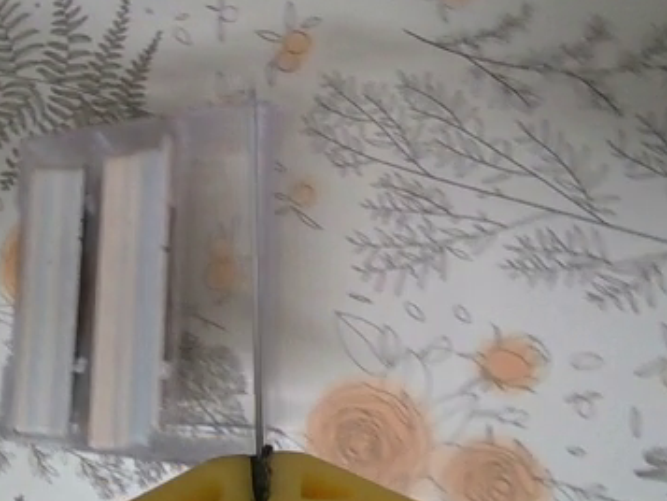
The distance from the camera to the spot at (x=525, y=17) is 254 millimeters.
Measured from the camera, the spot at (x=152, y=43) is 288 millimeters away.
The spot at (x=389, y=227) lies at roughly 257 millimeters from the camera.
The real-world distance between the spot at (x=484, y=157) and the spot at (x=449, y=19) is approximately 52 millimeters.
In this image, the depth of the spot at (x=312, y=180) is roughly 266 millimeters.
